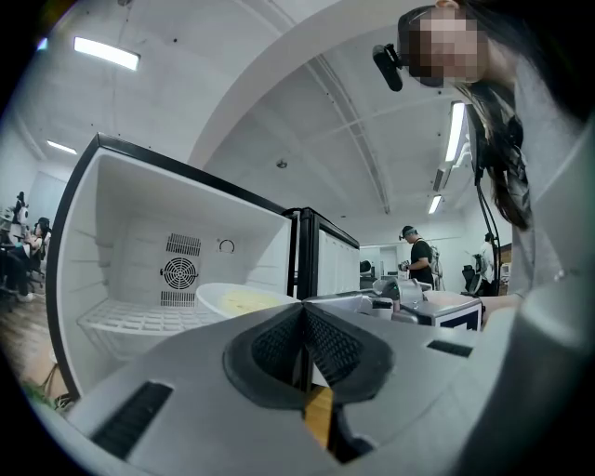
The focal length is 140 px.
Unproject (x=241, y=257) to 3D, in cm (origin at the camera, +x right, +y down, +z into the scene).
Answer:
(-17.8, 6.6, 41.0)

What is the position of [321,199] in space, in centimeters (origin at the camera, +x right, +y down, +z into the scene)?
(70.6, -119.4, 436.0)

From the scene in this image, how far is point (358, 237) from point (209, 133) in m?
5.33

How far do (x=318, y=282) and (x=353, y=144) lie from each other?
3013 millimetres

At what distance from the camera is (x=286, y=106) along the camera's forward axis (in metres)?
1.76

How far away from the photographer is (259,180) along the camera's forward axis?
353.5cm

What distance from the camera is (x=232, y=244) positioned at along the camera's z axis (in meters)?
0.41

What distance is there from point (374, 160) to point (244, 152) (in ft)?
9.18

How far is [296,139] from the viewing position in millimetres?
2413

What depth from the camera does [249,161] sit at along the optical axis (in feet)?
9.46

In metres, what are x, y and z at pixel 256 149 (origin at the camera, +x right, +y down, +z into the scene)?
(-0.896, -1.831, 2.584)

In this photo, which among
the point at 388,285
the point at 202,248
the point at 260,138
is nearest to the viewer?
the point at 388,285

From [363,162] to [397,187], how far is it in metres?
1.56

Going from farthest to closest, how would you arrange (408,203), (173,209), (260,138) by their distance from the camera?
(408,203)
(260,138)
(173,209)

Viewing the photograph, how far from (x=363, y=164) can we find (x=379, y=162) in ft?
1.25

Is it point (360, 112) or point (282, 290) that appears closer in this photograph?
point (282, 290)

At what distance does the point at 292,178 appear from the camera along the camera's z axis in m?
3.46

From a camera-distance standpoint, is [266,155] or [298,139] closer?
[298,139]

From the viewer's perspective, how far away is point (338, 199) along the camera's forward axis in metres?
4.32

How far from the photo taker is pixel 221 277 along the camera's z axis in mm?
367

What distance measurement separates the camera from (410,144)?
205.6 centimetres

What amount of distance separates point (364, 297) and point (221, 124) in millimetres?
1418
